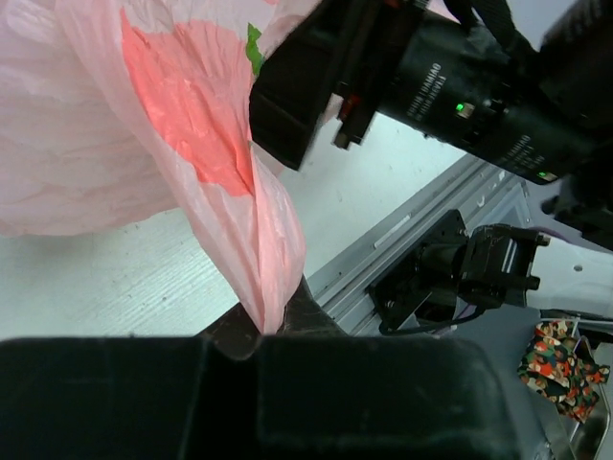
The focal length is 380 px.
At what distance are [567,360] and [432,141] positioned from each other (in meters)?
0.443

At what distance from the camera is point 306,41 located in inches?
6.33

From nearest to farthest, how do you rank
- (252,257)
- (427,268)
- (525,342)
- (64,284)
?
1. (252,257)
2. (64,284)
3. (427,268)
4. (525,342)

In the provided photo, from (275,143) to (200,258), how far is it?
0.183m

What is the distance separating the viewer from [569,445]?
0.705 m

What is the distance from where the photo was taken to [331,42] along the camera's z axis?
0.519 feet

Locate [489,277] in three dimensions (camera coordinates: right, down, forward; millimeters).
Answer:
(195, 45, 382)

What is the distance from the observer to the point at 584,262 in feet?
1.139

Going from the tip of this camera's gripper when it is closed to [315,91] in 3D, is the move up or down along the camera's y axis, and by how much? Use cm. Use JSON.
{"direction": "up", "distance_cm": 8.2}

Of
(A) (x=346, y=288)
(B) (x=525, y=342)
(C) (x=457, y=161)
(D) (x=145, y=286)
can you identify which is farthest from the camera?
(B) (x=525, y=342)

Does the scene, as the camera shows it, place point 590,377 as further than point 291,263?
Yes

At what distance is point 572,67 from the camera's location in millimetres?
151

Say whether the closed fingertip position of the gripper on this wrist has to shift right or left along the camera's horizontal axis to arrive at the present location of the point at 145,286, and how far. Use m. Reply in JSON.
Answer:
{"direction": "left", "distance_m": 0.125}

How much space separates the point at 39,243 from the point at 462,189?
0.530m

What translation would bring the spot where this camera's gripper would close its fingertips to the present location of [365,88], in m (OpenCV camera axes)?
(0.039, -0.090, 0.041)

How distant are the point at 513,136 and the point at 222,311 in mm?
275

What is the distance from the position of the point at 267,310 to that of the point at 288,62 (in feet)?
0.408

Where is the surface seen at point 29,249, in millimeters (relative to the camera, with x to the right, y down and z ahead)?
(-198, 12, 273)

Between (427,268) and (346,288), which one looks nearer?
(346,288)

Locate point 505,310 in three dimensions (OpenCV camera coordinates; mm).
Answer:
(342, 128, 620)

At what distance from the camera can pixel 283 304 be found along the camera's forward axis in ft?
0.332

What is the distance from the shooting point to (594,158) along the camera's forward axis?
19.1 centimetres

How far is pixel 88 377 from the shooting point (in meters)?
0.033

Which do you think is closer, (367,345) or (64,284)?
(367,345)

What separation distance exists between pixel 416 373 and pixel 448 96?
0.185 metres

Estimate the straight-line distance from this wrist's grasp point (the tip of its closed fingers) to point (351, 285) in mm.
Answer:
308

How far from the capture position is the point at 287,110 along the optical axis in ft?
0.597
